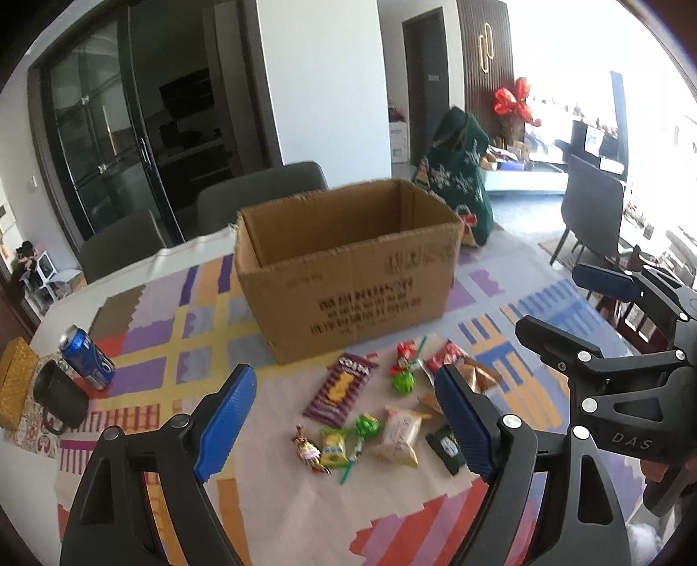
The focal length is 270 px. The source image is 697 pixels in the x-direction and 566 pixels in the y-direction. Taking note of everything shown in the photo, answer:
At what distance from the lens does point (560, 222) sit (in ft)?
6.247

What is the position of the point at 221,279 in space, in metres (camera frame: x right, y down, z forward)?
(-0.237, -0.033, 0.476)

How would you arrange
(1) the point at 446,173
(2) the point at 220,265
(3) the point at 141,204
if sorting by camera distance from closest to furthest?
1. (1) the point at 446,173
2. (2) the point at 220,265
3. (3) the point at 141,204

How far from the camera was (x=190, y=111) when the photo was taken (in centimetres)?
232.0

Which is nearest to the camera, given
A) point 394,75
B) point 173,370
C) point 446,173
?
point 173,370

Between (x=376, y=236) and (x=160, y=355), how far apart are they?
394 millimetres

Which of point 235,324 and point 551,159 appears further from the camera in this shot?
point 551,159

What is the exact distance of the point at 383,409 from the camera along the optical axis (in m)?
0.267

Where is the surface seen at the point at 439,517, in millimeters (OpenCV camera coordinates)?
(87, 204, 173)

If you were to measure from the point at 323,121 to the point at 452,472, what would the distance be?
4.679 ft

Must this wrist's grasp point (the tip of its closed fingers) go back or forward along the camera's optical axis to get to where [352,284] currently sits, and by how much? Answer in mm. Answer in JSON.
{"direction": "forward", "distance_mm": 130}

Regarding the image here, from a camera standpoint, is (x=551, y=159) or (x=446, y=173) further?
(x=551, y=159)

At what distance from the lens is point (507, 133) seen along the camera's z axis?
191.8cm

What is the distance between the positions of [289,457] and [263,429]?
0.045m

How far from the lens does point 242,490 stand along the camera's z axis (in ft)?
0.673

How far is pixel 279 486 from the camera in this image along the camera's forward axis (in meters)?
0.211

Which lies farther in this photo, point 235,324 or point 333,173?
point 333,173

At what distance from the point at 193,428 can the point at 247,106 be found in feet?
5.148

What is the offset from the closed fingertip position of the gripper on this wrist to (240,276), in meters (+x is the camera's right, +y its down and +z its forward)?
(-0.091, -0.052, 0.089)

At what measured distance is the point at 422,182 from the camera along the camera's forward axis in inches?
16.35

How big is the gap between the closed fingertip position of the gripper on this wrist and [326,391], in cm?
16.7

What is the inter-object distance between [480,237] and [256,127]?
4.184 feet

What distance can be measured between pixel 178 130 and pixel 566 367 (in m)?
3.877

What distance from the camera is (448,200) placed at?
40.7 centimetres

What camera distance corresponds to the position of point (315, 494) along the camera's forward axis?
204mm

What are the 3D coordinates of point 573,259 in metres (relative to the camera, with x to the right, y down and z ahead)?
(1.735, -0.278, 1.480)

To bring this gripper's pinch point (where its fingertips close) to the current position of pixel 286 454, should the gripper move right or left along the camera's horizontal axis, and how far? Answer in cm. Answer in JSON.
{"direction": "left", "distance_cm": 6.0}
